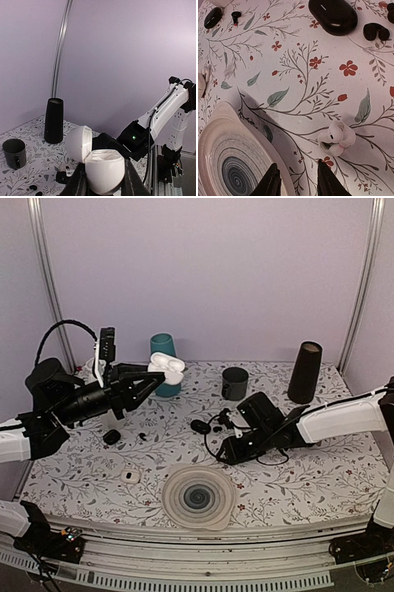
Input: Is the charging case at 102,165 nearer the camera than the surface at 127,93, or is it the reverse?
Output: The charging case at 102,165.
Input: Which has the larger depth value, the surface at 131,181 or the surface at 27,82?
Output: The surface at 27,82.
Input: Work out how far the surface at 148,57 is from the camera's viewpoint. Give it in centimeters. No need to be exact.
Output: Approximately 69 cm.
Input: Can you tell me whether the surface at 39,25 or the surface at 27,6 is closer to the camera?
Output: The surface at 27,6.
